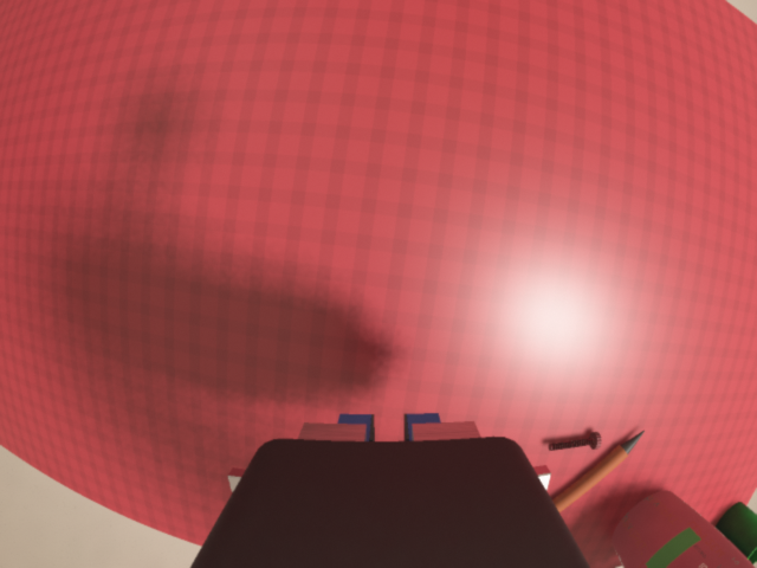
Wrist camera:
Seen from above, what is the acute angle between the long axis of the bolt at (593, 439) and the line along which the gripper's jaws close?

around 1°

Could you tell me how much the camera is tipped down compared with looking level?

around 82°

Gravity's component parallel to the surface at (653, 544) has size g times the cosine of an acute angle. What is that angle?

around 4°

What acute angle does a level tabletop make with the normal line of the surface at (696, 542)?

around 2°

